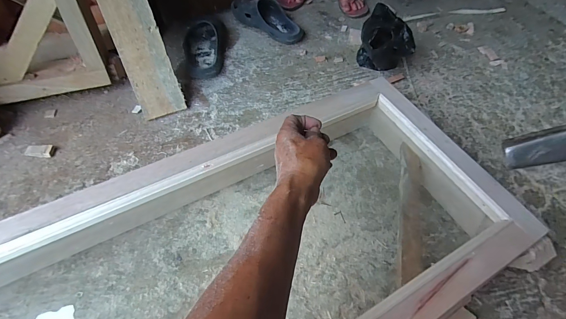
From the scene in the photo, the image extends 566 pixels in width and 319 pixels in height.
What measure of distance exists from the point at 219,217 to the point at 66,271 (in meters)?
0.283

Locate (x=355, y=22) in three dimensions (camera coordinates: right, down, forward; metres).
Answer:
(0.251, -0.473, 1.026)

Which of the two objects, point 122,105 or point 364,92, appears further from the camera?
point 122,105

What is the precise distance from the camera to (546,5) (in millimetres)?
1152

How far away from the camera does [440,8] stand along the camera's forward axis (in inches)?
43.87

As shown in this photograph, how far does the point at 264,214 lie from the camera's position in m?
0.284

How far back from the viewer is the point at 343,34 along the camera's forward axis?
99.0 centimetres

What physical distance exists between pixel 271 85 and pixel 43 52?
570 mm

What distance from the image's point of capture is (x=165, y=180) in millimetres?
512

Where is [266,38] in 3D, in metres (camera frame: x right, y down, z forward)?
(-0.055, -0.396, 0.967)

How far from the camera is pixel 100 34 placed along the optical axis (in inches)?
30.24

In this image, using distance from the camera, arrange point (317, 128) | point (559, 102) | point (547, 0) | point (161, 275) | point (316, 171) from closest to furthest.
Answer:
point (316, 171), point (317, 128), point (161, 275), point (559, 102), point (547, 0)

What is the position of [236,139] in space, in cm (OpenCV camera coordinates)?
(-8.9, -3.8, 57.0)

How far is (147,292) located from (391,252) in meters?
0.456

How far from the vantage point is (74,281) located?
51.5 centimetres

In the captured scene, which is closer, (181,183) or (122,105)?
(181,183)

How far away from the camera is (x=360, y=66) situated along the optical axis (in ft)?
2.946

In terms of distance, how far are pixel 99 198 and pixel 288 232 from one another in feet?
1.207

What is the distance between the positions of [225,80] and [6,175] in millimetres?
547

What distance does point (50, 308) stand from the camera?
1.602 ft

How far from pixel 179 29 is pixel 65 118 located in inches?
16.77

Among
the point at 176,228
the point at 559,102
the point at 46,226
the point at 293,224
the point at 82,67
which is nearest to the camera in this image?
the point at 293,224

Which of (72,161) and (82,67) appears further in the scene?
(82,67)
